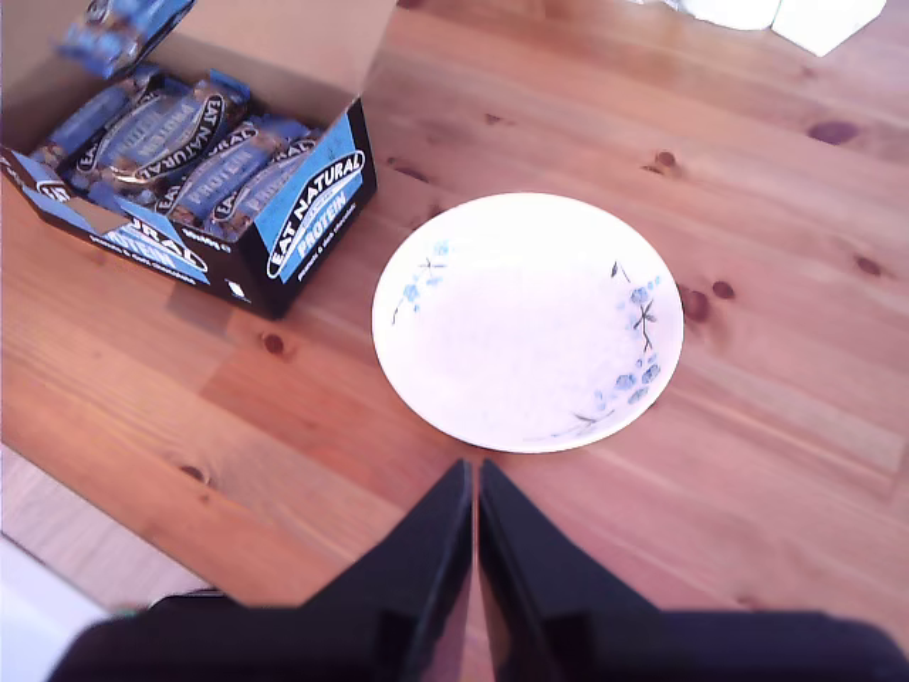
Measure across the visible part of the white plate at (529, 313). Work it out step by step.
Actual size: about 19.1 cm
Edges: (372, 323), (682, 323)
Size in pixels = 682 - 372 = 310 px
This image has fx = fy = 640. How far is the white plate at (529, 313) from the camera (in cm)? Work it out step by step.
Distance from the camera = focal length * actual size / size in pixels = 640 * 19.1 / 310 = 39.4 cm
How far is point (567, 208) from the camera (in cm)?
44.5
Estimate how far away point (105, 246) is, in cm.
47.7
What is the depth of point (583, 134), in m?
0.533
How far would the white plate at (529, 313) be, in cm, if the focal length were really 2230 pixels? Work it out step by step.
Distance from the camera = focal length * actual size / size in pixels = 2230 * 19.1 / 310 = 137.4 cm
